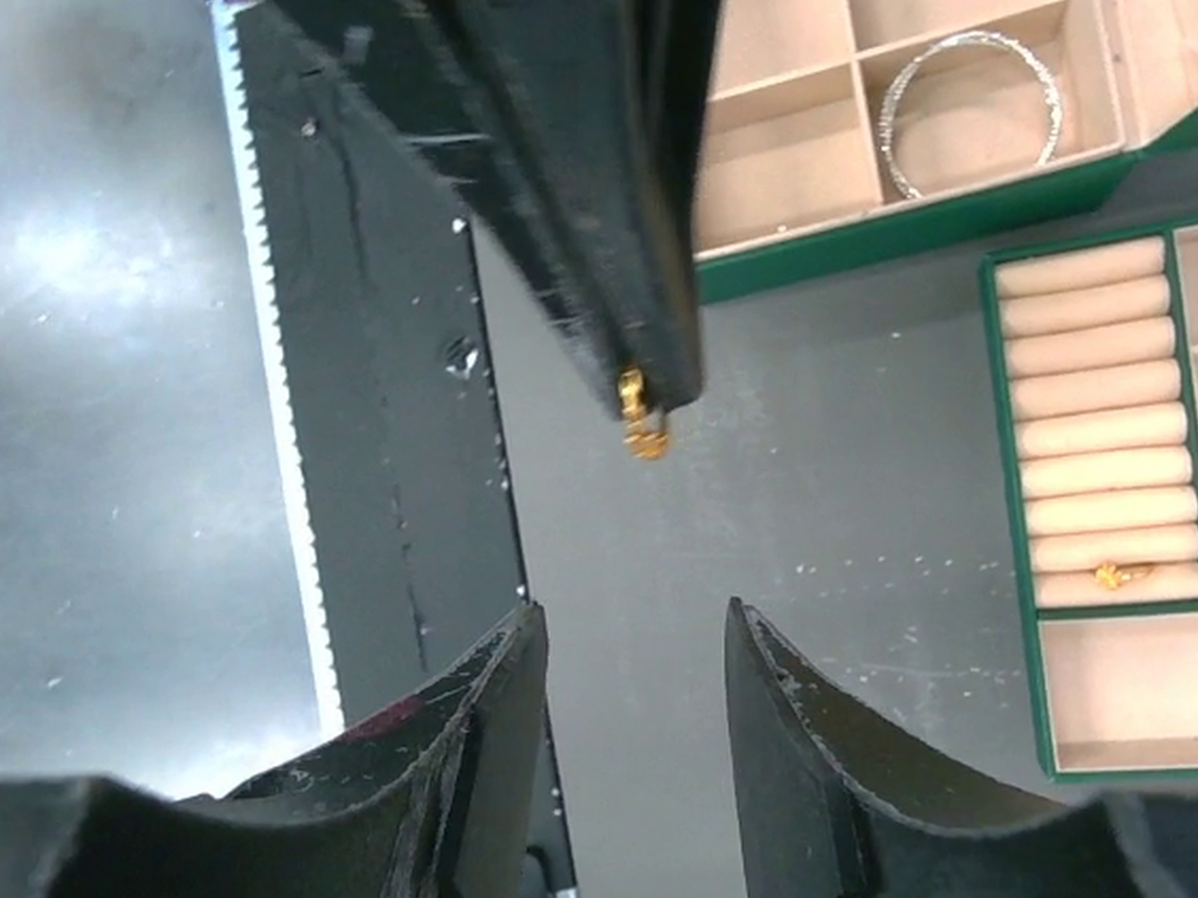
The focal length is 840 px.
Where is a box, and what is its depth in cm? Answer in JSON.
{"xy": [1162, 355], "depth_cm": 32.2}
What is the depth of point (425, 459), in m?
0.42
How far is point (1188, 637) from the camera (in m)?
0.33
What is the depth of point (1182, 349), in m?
0.32
